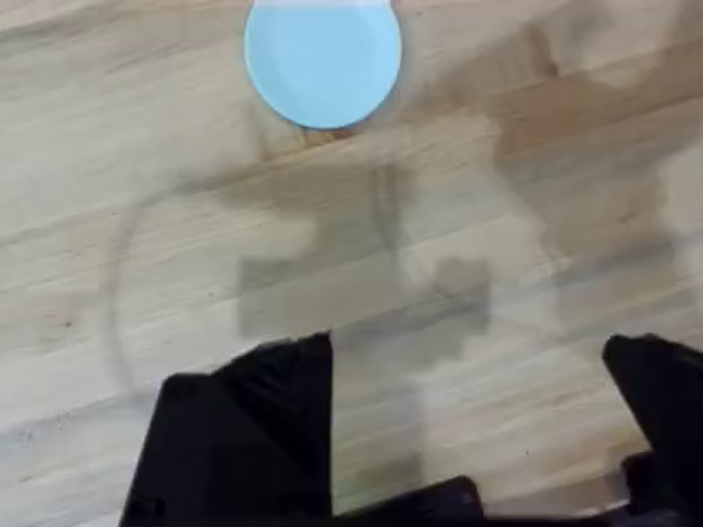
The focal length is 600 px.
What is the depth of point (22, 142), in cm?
43.9
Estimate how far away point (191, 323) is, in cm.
46.7
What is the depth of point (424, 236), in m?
0.47
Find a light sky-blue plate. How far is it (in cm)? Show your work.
Position in the image: (321, 47)
Endpoints: (246, 64), (399, 64)
Size in pixels = 399 - 246 = 153 px
Physical size ≈ 11.2 cm
Distance from the camera = focal length * physical size / size in pixels = 600 * 11.2 / 153 = 43.9 cm
